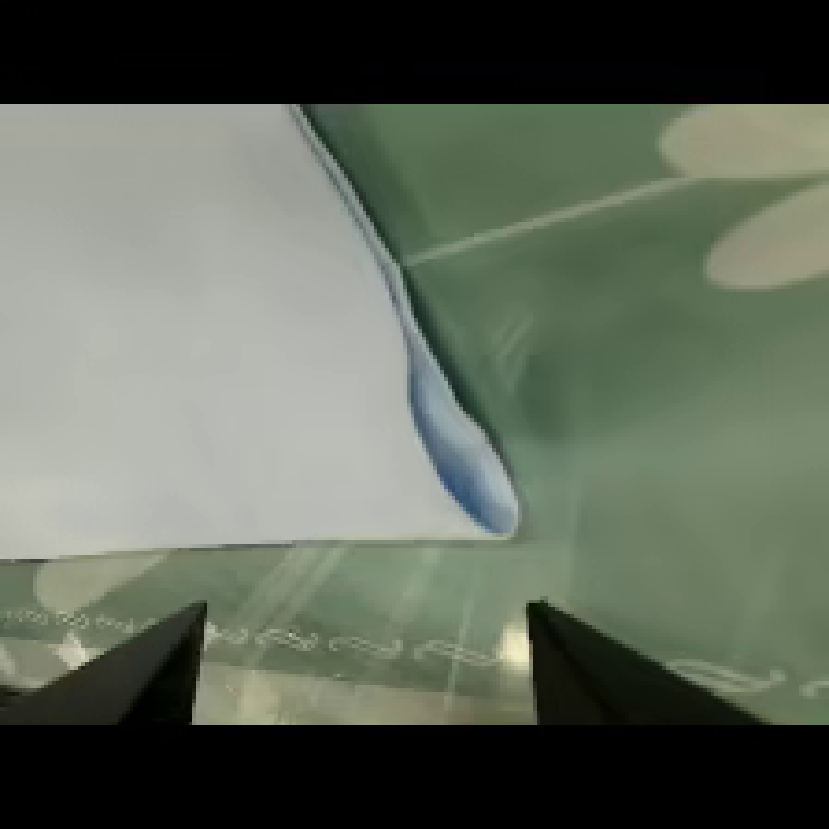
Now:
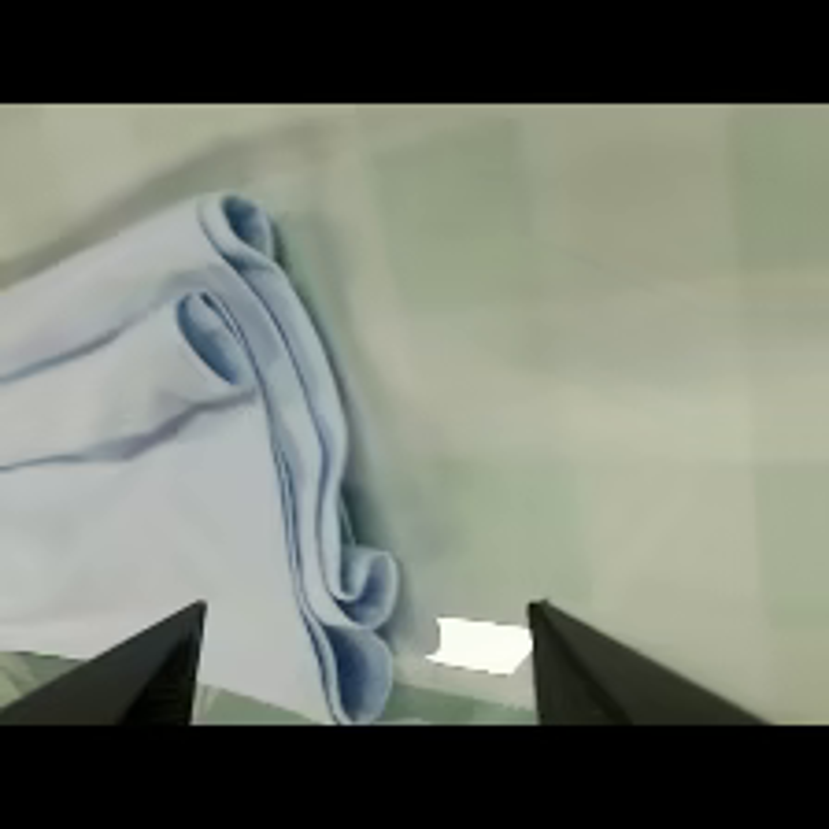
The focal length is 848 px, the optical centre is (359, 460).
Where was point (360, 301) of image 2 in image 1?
out of view
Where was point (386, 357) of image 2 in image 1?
out of view
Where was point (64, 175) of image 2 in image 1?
out of view
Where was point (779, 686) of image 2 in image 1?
out of view
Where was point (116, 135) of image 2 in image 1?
out of view
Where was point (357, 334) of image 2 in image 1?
out of view
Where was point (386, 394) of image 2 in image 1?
out of view
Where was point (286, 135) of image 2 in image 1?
out of view
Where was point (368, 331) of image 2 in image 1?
out of view
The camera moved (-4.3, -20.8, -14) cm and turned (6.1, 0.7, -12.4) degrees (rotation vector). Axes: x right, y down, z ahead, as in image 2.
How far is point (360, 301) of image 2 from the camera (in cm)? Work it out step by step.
Same point in image 1: out of view, so can't triangulate
Depth ≈ 23.2 cm
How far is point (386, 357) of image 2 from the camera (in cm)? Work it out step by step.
Same point in image 1: out of view, so can't triangulate
Depth ≈ 23.6 cm
